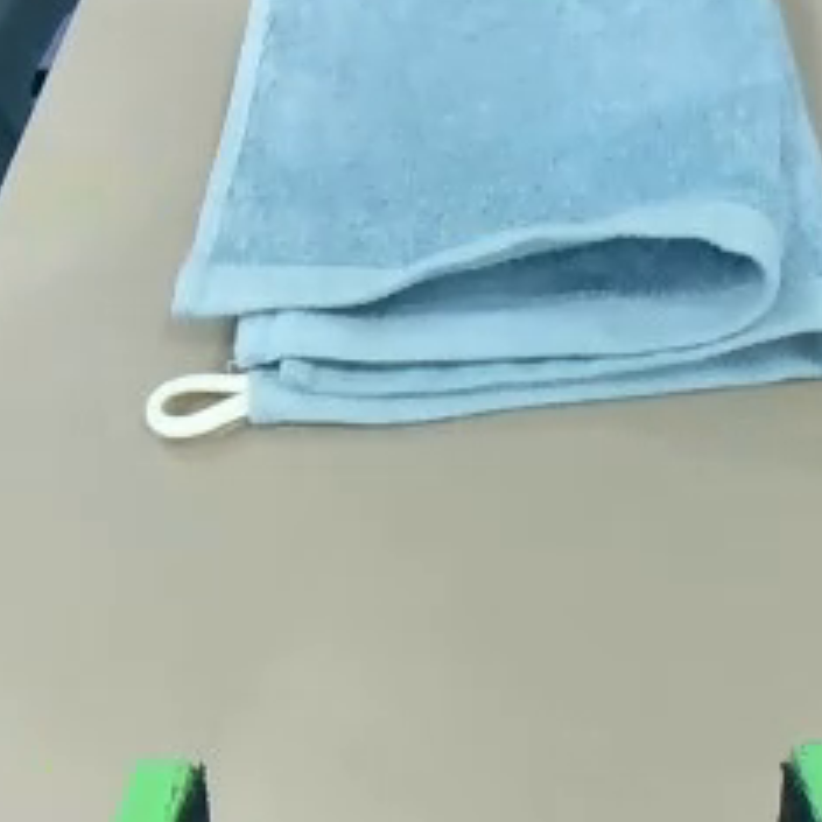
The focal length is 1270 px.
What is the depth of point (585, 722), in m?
0.308
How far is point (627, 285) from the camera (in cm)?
36.5
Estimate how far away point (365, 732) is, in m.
0.313
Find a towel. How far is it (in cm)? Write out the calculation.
Pixel: (519, 176)
Edge pixels: (204, 203), (813, 142)
Size in pixels = √((813 - 204)² + (203 - 142)²) = 612 px
Real size ≈ 19.5 cm
Depth = focal length · real size / size in pixels = 1270 · 19.5 / 612 = 40.5 cm
